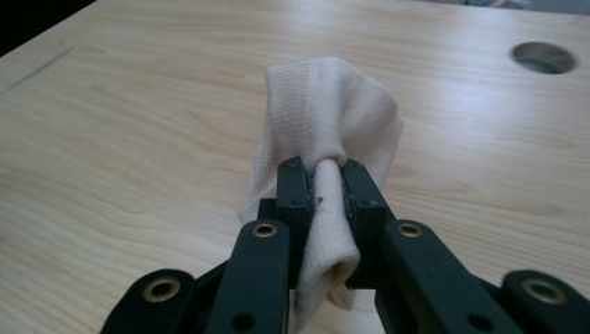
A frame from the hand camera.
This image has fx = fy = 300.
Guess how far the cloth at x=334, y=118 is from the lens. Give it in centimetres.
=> 10.3 cm.
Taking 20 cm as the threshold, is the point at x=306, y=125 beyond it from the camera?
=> Nope.
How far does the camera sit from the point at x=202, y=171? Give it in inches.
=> 8.6 in.
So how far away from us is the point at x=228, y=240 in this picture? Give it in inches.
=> 7.3 in.
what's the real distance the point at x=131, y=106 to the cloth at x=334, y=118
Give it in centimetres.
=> 23.9 cm.
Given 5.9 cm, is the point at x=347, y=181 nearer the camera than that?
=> Nope.
